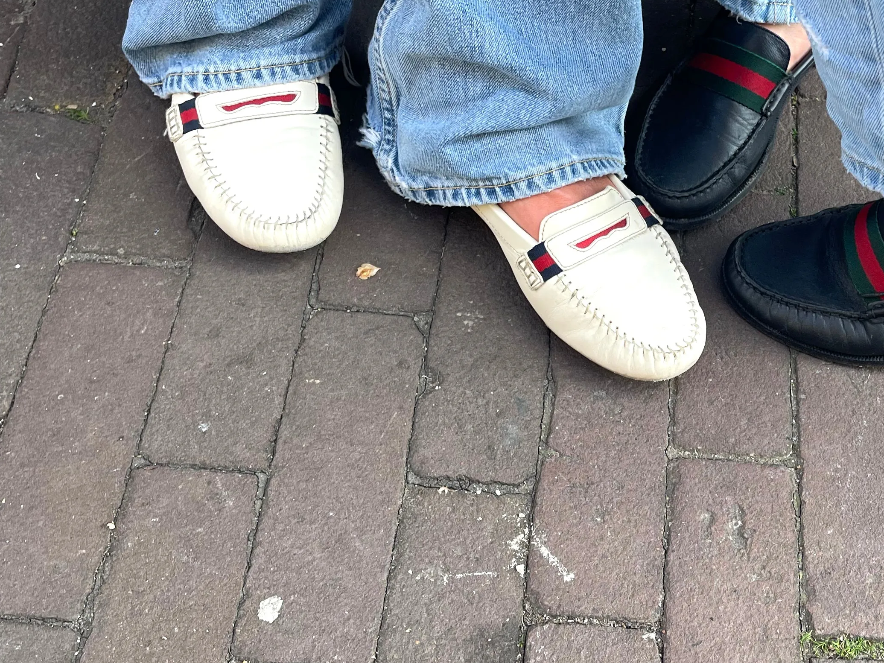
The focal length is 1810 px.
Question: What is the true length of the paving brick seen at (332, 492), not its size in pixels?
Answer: around 191 millimetres

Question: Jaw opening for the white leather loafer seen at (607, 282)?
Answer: around 87 millimetres

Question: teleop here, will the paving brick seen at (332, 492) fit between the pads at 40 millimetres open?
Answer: no

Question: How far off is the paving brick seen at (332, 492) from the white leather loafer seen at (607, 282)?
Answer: around 190 millimetres

